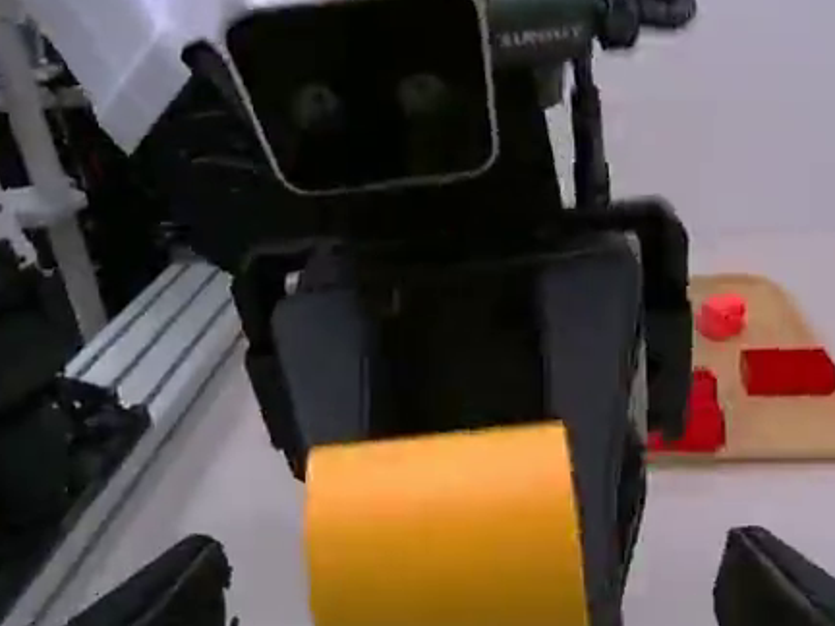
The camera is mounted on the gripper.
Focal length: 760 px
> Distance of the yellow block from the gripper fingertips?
Approx. 1.3 centimeters.
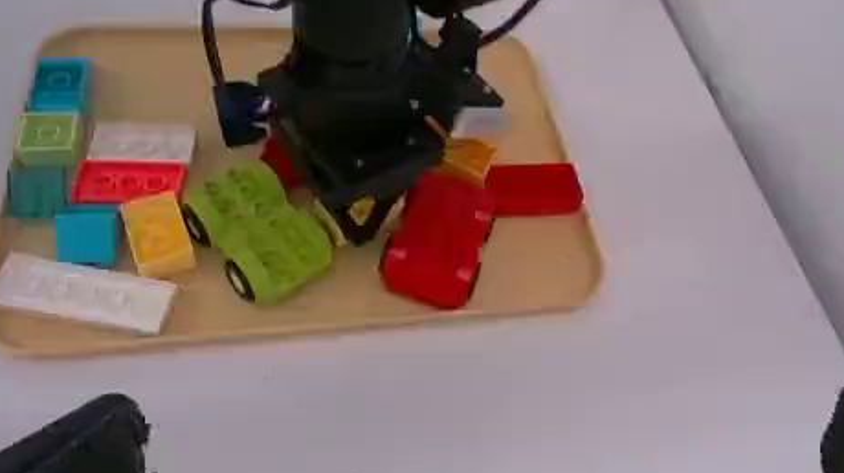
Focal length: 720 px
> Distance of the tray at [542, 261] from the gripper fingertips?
Approx. 40.8 centimeters.
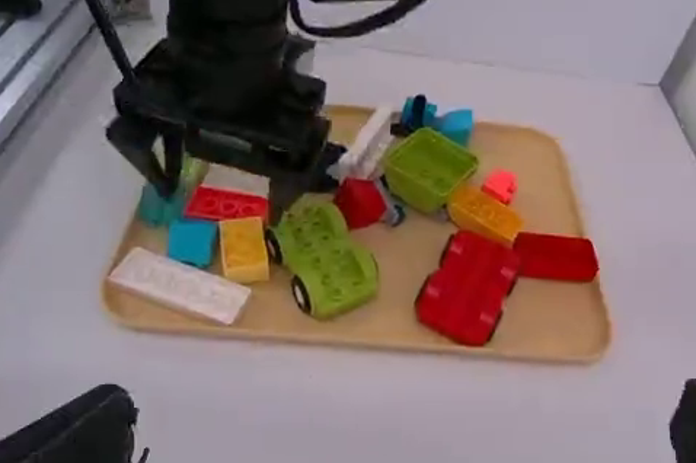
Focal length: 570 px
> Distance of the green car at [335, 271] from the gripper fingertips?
Approx. 33.1 centimeters.
